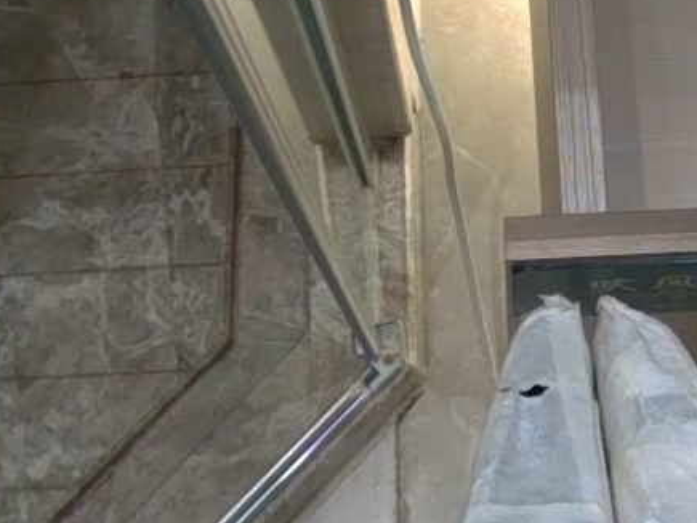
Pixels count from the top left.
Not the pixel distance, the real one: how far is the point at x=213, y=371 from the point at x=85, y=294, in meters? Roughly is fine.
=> I get 0.11 meters.
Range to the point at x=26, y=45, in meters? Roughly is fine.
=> Around 0.82 meters.
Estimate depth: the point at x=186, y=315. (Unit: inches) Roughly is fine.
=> About 29 inches from the camera.
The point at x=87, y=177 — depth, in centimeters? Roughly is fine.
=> Around 77 centimeters.
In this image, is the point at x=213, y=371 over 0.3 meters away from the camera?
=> Yep.
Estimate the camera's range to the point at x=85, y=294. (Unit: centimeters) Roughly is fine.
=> It's roughly 74 centimeters from the lens.
